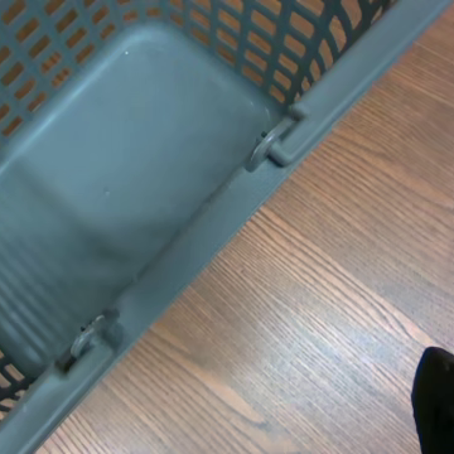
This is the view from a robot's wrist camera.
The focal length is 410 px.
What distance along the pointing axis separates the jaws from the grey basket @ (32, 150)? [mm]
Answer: Looks like 370 millimetres.
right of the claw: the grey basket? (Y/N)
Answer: N
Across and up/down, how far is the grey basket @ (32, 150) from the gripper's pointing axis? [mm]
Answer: Move 155 millimetres to the left and 48 millimetres down.
